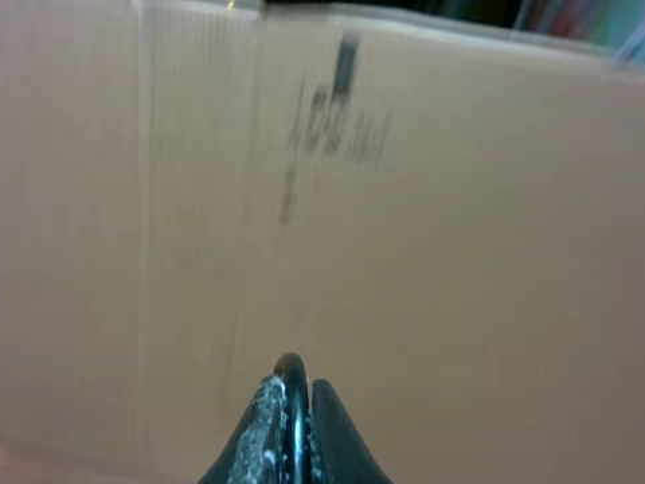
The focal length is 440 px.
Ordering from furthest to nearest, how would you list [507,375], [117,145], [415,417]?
1. [415,417]
2. [507,375]
3. [117,145]

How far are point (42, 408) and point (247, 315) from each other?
1.382 ft

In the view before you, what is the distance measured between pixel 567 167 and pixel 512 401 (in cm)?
33.4

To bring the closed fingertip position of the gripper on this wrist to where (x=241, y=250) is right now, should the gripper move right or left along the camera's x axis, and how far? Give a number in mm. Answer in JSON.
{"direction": "left", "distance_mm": 106}

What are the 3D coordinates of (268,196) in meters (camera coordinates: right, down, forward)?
(-0.070, -0.057, 0.554)

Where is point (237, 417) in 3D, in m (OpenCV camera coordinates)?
(-0.136, 0.279, 0.688)

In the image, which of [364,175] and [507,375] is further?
[507,375]

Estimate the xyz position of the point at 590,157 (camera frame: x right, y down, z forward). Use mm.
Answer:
(301, -95, 498)

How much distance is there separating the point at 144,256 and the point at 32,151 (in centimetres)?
19.9

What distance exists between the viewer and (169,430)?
27.95 inches

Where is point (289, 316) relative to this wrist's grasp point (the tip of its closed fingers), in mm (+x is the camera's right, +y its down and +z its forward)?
(-43, 70, 517)

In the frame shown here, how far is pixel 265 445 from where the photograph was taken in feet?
0.210

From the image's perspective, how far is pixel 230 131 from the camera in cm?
52.9

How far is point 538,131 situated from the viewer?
49.3 cm

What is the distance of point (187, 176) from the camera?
55.4 centimetres

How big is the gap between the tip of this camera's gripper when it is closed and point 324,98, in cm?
45.6

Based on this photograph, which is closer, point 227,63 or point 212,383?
point 227,63

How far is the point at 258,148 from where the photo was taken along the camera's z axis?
533 mm

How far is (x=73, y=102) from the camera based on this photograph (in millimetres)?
534

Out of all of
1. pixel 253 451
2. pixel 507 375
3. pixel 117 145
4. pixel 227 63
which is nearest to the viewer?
pixel 253 451

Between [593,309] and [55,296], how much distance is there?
0.748m

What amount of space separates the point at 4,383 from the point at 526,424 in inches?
32.70

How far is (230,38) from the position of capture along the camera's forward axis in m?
0.491

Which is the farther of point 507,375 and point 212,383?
point 212,383

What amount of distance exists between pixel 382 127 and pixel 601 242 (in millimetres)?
298

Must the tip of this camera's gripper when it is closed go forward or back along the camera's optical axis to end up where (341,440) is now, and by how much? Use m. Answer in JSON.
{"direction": "back", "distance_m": 0.029}

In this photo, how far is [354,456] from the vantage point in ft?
0.202
